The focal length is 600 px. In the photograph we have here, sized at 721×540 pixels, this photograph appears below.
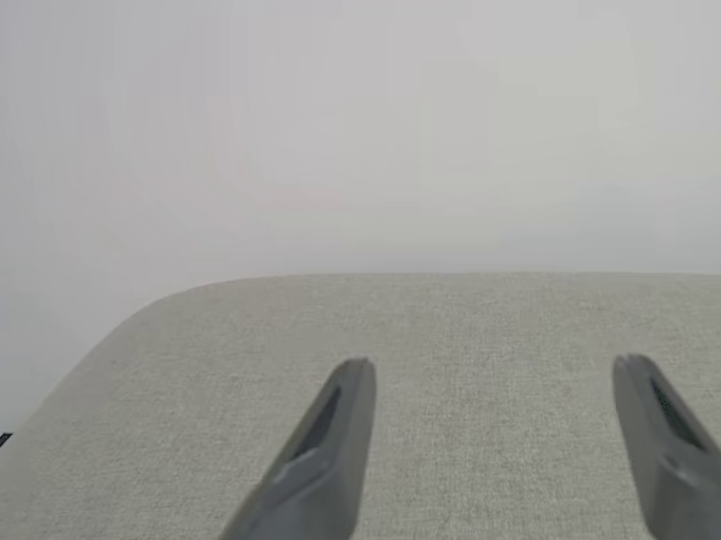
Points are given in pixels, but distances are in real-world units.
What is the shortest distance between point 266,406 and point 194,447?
0.135ft

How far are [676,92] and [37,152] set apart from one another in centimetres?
61.8

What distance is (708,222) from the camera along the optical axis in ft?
1.831

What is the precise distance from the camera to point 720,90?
1.632 ft

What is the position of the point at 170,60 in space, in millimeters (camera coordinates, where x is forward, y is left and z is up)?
(584, 167, 189)

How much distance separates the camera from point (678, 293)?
389mm

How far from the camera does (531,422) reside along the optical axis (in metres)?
0.295

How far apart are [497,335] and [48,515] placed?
25.2 cm

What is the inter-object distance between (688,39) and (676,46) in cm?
1.2

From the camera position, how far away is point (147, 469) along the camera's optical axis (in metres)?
0.325

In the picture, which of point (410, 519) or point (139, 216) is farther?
point (139, 216)

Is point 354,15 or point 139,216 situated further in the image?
point 139,216

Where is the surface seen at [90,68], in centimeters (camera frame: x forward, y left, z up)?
(60.2, 24.0, 18.3)

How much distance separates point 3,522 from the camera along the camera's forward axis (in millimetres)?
319

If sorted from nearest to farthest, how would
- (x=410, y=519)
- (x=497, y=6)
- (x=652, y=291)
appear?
(x=410, y=519), (x=652, y=291), (x=497, y=6)

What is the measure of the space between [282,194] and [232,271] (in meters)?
0.112

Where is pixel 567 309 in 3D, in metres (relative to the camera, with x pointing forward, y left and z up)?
(0.390, -0.140, -0.026)

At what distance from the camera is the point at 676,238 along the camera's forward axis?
1.873 feet

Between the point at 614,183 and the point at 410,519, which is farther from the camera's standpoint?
the point at 614,183

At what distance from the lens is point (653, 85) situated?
50.8cm

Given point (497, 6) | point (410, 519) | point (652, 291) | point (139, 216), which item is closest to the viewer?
point (410, 519)

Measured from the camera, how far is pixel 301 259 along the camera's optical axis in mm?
660

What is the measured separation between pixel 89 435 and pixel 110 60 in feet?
1.211
